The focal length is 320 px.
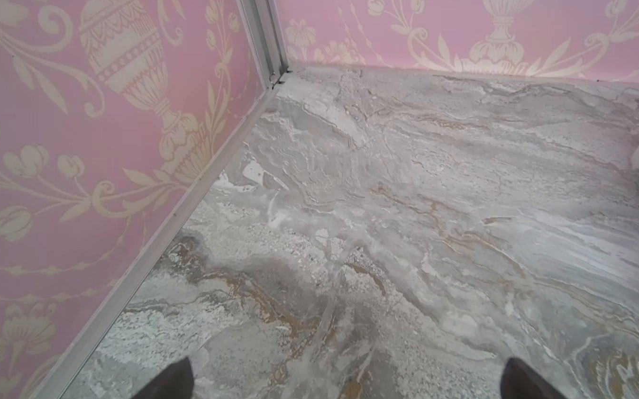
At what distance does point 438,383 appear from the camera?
0.194m

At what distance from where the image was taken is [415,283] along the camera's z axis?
23.6 centimetres

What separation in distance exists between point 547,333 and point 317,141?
0.260 m

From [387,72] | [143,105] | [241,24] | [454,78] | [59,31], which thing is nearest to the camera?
[59,31]

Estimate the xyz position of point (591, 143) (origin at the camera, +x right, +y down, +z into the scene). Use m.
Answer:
(0.267, -0.051, 0.289)

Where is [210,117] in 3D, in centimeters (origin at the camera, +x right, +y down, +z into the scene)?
(-13.9, -10.1, 43.1)

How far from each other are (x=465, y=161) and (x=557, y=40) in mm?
212

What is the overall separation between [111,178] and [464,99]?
1.248 feet

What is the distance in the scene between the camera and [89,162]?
0.983 ft

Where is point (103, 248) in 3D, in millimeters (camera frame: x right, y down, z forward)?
(-204, 43, 325)

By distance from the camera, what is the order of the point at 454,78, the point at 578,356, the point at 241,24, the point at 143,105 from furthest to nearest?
1. the point at 241,24
2. the point at 454,78
3. the point at 143,105
4. the point at 578,356

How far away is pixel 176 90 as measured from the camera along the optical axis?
0.372m

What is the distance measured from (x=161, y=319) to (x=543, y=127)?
15.36 inches

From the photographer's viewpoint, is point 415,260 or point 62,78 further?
point 62,78

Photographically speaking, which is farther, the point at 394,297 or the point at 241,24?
the point at 241,24

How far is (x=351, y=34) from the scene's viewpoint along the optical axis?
0.453m

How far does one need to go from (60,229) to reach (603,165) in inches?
18.85

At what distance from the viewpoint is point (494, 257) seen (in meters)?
0.237

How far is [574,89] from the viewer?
341 mm

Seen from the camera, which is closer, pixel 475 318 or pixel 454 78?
pixel 475 318

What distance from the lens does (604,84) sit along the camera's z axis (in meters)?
0.340

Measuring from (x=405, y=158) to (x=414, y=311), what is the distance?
0.491 feet

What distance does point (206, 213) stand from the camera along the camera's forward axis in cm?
31.7
